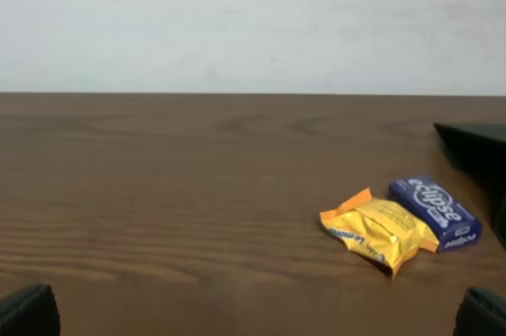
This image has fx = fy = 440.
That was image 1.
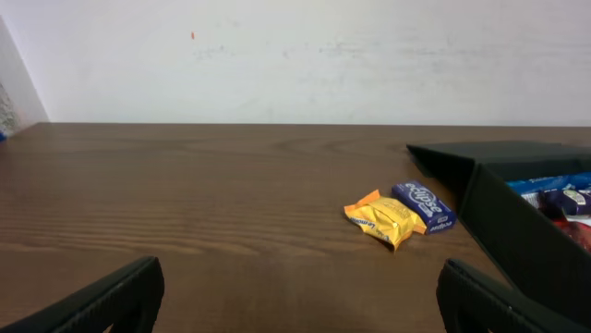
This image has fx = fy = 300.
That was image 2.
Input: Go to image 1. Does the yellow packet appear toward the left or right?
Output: right
